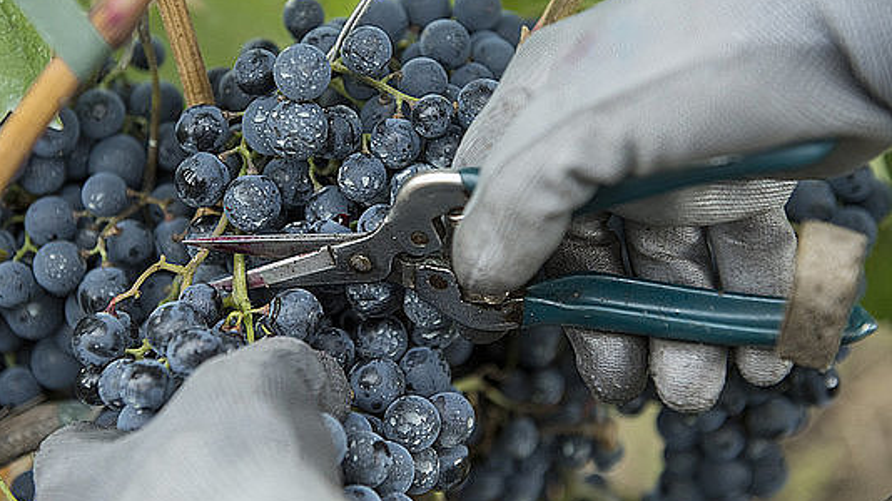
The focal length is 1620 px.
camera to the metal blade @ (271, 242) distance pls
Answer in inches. 17.3
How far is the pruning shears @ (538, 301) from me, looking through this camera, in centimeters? 44.0
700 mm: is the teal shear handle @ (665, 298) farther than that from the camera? No
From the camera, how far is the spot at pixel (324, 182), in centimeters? 46.8
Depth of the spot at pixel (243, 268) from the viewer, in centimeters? 44.2
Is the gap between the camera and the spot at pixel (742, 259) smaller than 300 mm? No
